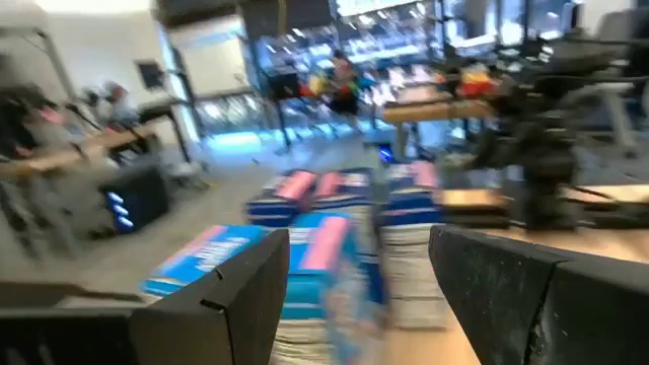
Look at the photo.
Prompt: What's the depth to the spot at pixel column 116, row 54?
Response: about 3.37 meters

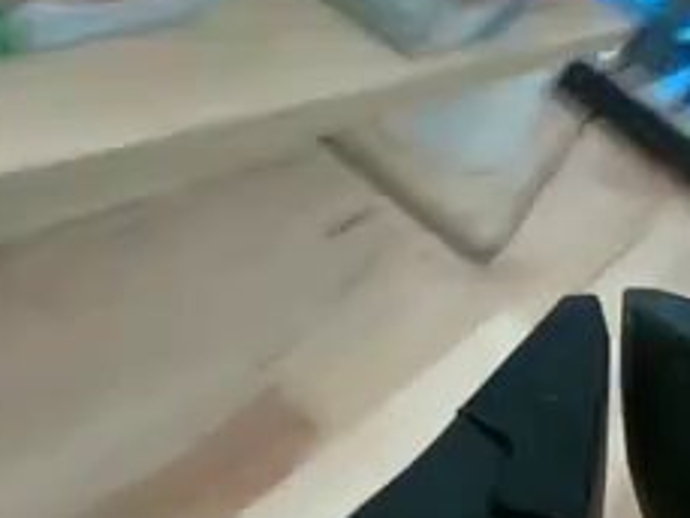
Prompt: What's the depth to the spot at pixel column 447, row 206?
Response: about 0.54 meters

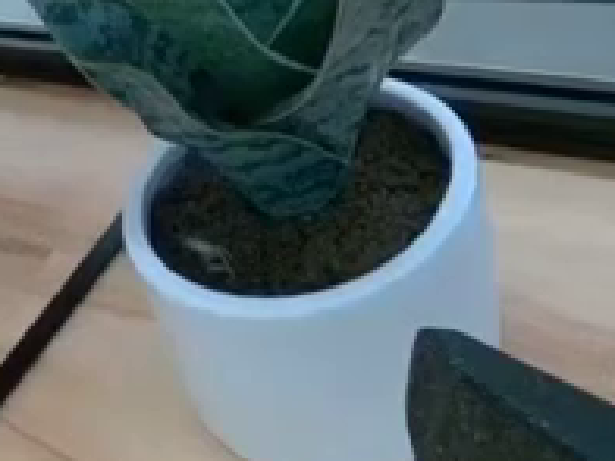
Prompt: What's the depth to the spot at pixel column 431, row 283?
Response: about 0.26 meters

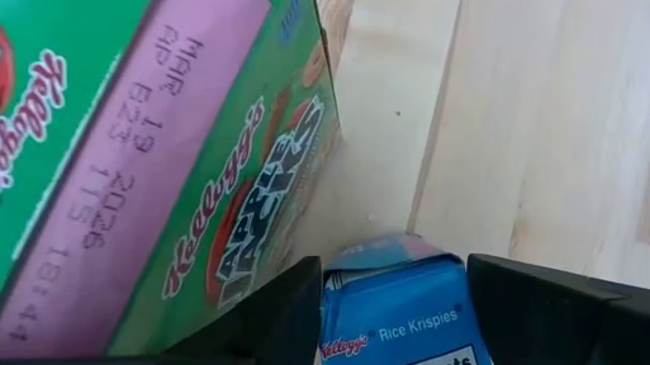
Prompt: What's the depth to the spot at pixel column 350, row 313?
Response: about 0.09 meters

